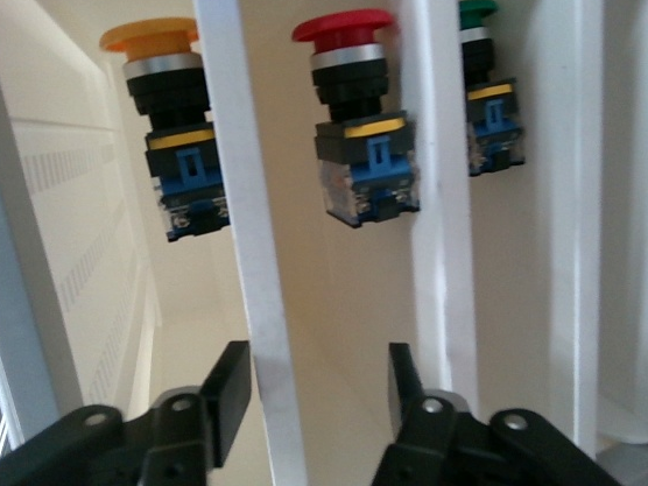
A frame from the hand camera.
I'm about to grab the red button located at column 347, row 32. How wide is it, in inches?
about 0.5 in
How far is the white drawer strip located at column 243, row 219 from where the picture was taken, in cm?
about 12.7 cm
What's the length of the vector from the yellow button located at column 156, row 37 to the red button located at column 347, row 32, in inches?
about 2.6 in
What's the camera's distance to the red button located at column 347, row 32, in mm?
about 161 mm
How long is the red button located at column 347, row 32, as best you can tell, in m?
about 0.038 m
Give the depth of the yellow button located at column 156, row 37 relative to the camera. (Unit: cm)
about 15.4 cm
